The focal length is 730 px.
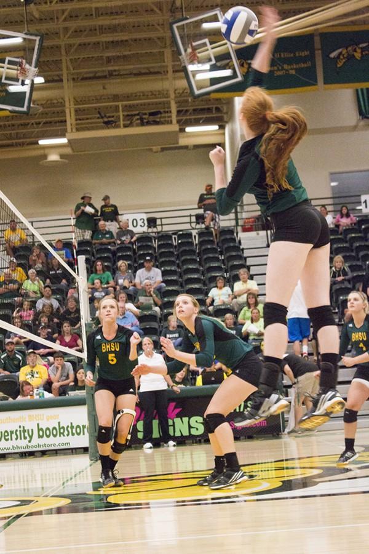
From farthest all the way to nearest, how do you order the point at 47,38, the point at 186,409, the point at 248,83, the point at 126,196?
1. the point at 126,196
2. the point at 47,38
3. the point at 186,409
4. the point at 248,83

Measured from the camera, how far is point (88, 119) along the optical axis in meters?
28.0

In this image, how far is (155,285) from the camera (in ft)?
52.0

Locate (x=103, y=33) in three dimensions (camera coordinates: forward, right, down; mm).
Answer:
(21484, -2378, -7154)

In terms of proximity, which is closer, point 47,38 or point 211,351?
point 211,351

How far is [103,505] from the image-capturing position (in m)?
5.55

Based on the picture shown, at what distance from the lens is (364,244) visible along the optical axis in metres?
17.2

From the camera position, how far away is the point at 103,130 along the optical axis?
72.4 feet

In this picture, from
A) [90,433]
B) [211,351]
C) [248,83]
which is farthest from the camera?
[90,433]

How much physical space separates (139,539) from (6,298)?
8.07m

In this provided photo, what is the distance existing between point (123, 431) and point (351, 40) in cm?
1322

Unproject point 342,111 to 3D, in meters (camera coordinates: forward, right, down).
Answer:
(21.53, 4.65, -4.87)

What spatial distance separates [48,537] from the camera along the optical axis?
14.1 ft

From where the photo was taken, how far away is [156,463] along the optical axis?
29.1ft

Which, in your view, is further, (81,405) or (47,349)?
(47,349)

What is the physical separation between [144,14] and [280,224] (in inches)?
687

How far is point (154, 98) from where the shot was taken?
84.5 ft

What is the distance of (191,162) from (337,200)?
7.61 meters

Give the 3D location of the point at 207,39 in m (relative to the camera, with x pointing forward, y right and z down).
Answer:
(15.06, 0.48, -4.90)

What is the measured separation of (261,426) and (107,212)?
9.35 m

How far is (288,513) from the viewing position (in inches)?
177

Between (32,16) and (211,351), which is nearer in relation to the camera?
(211,351)

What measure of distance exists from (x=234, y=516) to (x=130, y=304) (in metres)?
8.78
